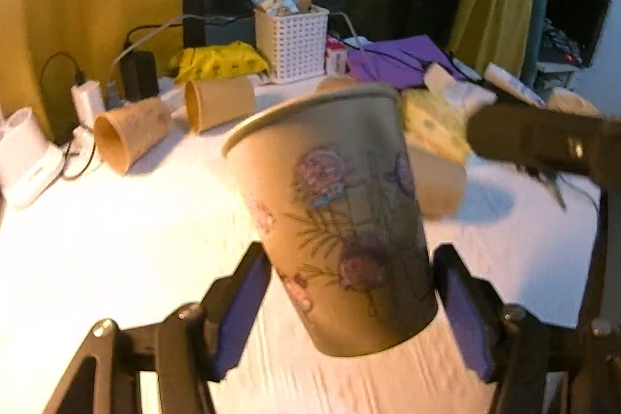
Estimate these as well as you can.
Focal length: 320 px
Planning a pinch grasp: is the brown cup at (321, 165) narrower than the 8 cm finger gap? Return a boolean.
true
